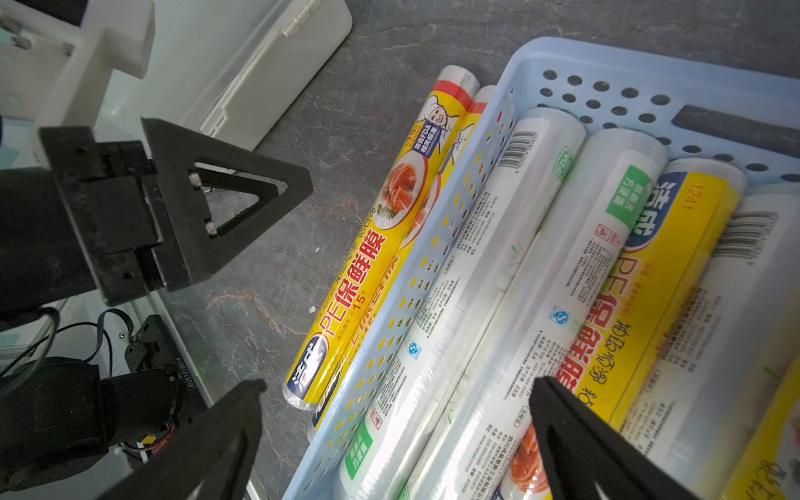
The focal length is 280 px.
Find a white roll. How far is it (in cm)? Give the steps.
Location: (534, 163)
Endpoints: (430, 293), (484, 321)
Size in pixels = √((484 - 430)² + (321 - 293)²) = 61 px
Actual size ≈ 4.1 cm
Distance = focal length × actual size / size in pixels = 280 × 4.1 / 61 = 18.8 cm
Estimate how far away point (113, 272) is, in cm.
10.9
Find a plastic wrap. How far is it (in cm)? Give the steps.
Location: (426, 148)
Endpoints: (295, 406), (466, 70)
Size in pixels = √((466 - 295)² + (406 - 70)²) = 377 px
Actual size ≈ 30.3 cm
Distance = focal length × actual size / size in pixels = 280 × 30.3 / 377 = 22.5 cm
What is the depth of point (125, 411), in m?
0.28
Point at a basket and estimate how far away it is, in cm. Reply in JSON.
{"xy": [723, 113], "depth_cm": 14.6}
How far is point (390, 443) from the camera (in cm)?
19.2
